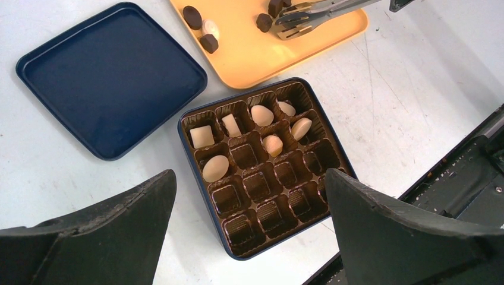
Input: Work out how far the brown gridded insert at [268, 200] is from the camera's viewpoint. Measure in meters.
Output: 0.32 meters
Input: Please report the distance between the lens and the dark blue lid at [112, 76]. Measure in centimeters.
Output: 35 centimeters
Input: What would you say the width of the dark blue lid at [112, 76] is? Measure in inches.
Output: 8 inches
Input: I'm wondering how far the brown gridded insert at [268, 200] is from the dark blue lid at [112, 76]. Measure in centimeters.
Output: 27 centimeters
